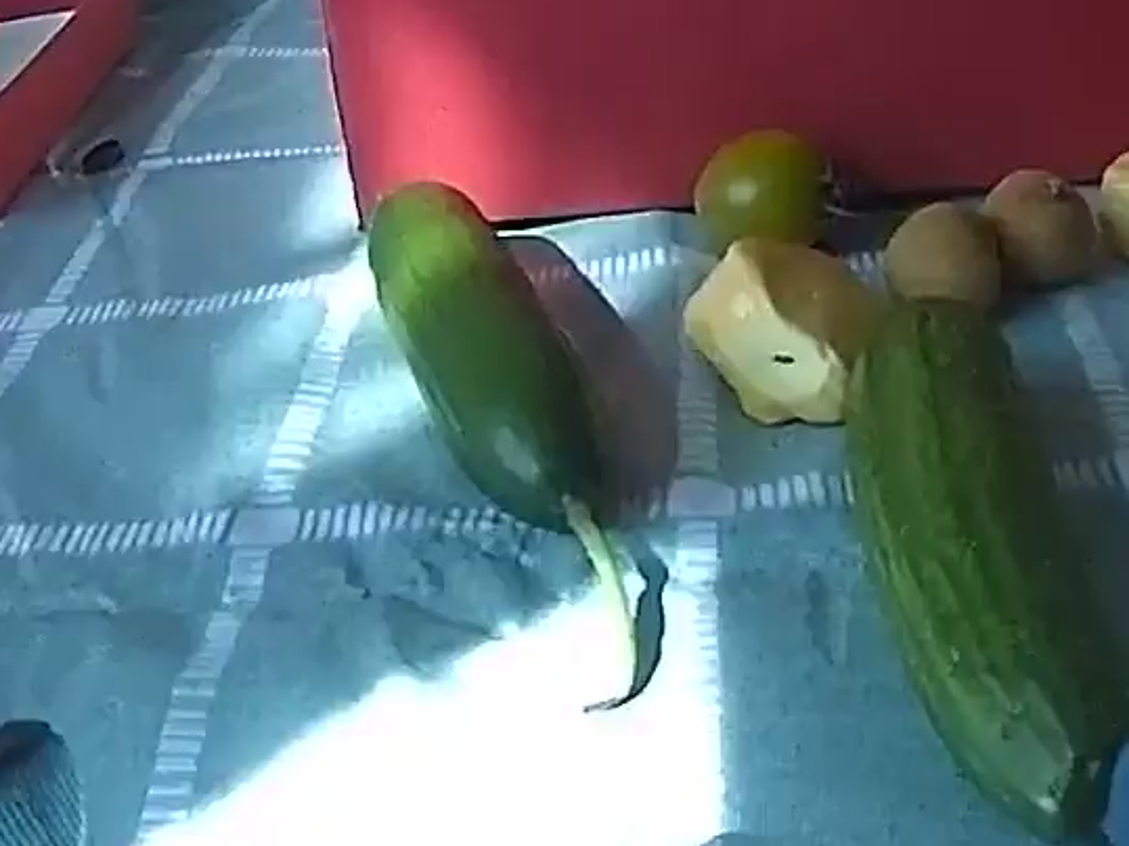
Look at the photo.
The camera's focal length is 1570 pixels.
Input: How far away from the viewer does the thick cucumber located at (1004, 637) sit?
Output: approx. 226 millimeters
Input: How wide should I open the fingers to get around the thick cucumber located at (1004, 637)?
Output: approx. 31 millimeters
